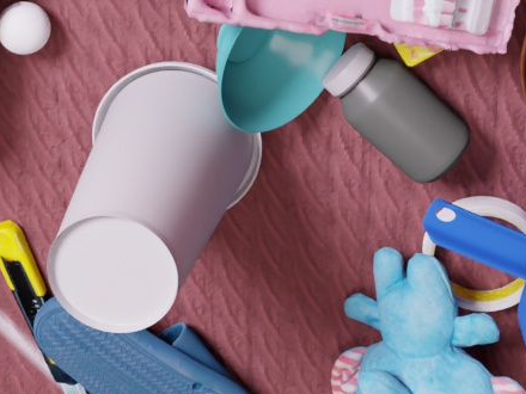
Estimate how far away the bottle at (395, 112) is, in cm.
81.0
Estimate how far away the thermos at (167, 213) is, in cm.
76.6
